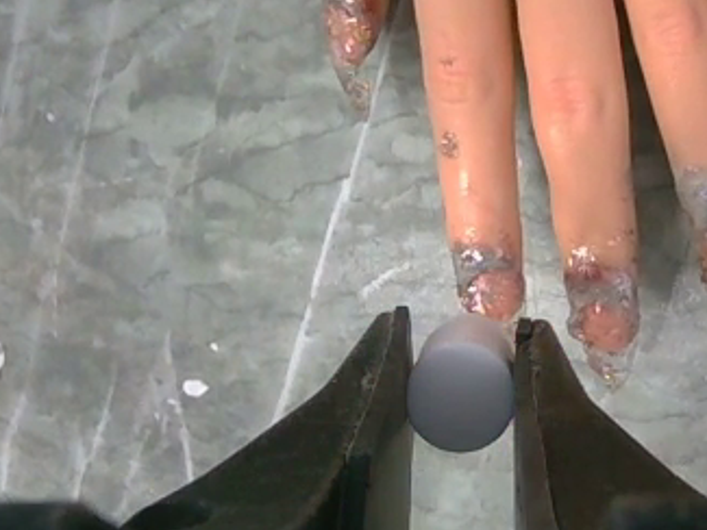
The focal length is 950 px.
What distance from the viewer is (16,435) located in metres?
0.314

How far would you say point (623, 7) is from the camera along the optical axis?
163 millimetres

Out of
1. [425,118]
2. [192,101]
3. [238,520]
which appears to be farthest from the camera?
[192,101]

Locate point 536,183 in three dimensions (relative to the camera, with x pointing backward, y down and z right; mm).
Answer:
(-196, -17, 39)

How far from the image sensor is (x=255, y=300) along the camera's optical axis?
0.808ft

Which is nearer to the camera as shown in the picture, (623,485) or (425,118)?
(623,485)

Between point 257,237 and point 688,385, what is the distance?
0.361ft

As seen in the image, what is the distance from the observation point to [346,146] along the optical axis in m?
0.218

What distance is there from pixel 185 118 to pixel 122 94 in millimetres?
20

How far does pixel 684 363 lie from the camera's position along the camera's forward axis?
0.190 m

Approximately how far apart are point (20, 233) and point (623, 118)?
18.7 cm

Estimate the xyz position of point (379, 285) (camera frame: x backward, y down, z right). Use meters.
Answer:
(-0.225, 0.005, 0.007)

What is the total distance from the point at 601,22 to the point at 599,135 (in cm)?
2.0

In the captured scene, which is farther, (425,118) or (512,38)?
(425,118)

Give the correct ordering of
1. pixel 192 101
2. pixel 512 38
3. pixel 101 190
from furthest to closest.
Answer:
pixel 101 190 > pixel 192 101 > pixel 512 38

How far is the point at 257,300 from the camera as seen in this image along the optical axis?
24.6cm

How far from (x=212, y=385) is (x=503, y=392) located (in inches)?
5.75

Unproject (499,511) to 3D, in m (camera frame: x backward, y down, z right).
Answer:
(-0.226, 0.059, 0.035)

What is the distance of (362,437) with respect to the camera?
0.315 feet

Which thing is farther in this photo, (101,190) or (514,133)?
(101,190)

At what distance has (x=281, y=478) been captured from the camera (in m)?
0.086

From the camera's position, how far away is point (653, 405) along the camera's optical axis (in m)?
0.196
